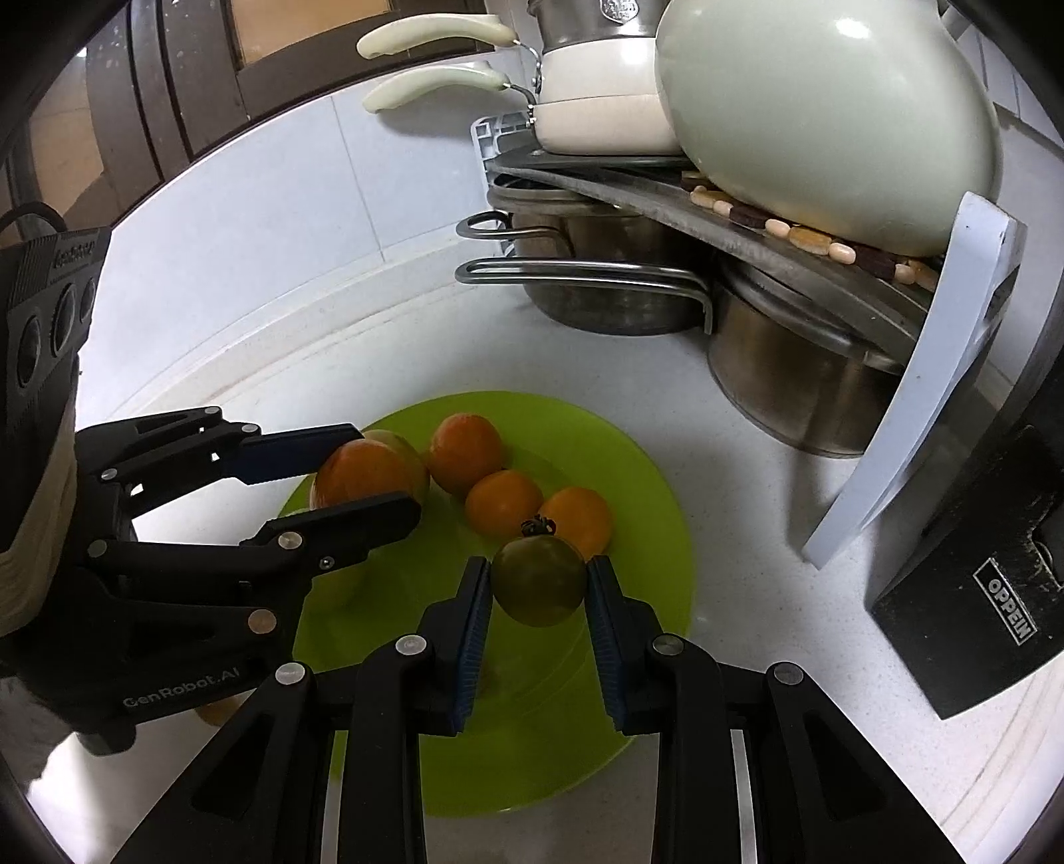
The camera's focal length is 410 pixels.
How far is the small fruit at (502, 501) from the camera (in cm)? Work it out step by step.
True size ≈ 3.3 cm
Endpoints: (480, 533), (522, 473)
Size in the image = √((522 - 480)² + (533 - 473)²) = 73 px
Depth = focal length · true size / size in the image = 410 · 3.3 / 73 = 18.5 cm
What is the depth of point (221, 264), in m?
0.29
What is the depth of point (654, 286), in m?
0.22
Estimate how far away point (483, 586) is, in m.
0.10
